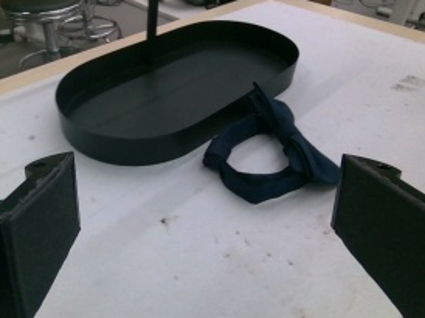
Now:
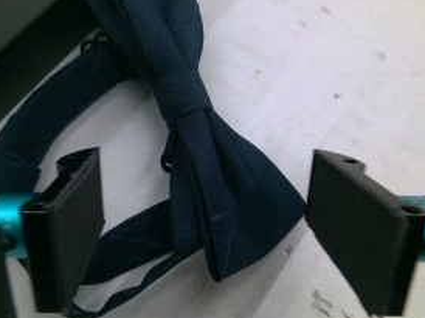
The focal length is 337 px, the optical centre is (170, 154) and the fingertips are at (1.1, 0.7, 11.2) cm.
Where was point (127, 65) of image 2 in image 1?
[265, 124]
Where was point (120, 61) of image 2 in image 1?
[260, 124]
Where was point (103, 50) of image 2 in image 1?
[255, 118]
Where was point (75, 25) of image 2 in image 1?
[240, 112]
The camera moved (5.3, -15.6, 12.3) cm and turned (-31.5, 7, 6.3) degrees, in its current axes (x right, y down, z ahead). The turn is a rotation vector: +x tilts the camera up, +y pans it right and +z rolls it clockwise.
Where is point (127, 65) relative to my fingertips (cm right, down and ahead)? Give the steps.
Same point in image 1: (265, 124)
Lens distortion: small
Without the rotation = (265, 124) rotated by (31.5, -7, -6.3) degrees = (222, -103)
Parallax in y = -103 − 65 = -168 px
Pixels from centre = -103 − 154 = -257 px
Depth = (focal length × move down − pixels from centre × move ahead) / parallax = (337 × (-15.6) − (-257) × 12.3) / (-168) = (-5257.2 − (-3161.1)) / (-168) = -2096.1 / (-168) = 12.5 cm
Right of the camera = (x − centre x) × depth / focal length = (127 − 170) × 12.5 / 337 = -1.6 cm
Down from the camera = (y − centre y) × depth / focal length = (65 − 154) × 12.5 / 337 = -3.3 cm
From the fingertips = (right, down, depth) − fingertips = (-1.6, -3.3, 12.5) − (1.1, 0.7, 11.2) = (-2.7, -4.0, 1.3) cm
Is that point where the fingertips would close? no
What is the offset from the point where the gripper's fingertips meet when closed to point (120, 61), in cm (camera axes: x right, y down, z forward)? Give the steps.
Same point in image 1: (260, 124)
Lens distortion: small
Without the rotation = (260, 124) rotated by (31.5, -7, -6.3) degrees = (216, -102)
Parallax in y = -102 − 61 = -163 px
Pixels from centre = -102 − 154 = -256 px
Depth = (focal length × move down − pixels from centre × move ahead) / parallax = (337 × (-15.6) − (-256) × 12.3) / (-163) = (-5257.2 − (-3148.8)) / (-163) = -2108.4 / (-163) = 12.9 cm
Right of the camera = (x − centre x) × depth / focal length = (120 − 170) × 12.9 / 337 = -1.9 cm
Down from the camera = (y − centre y) × depth / focal length = (61 − 154) × 12.9 / 337 = -3.6 cm
From the fingertips = (right, down, depth) − fingertips = (-1.9, -3.6, 12.9) − (1.1, 0.7, 11.2) = (-3.0, -4.3, 1.7) cm
Is that point where the fingertips would close? no
